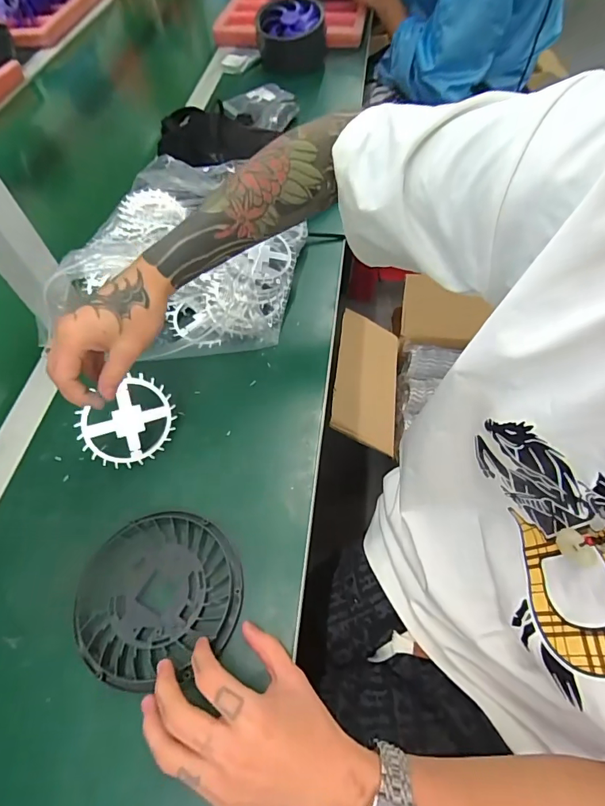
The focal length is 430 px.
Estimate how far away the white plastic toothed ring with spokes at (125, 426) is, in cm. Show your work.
Opposite edges: (82, 449), (164, 389)
Real size ≈ 9.6 cm
Size in pixels = √((164 - 82)² + (449 - 389)²) = 102 px
Depth = focal length · real size / size in pixels = 430 · 9.6 / 102 = 40.5 cm
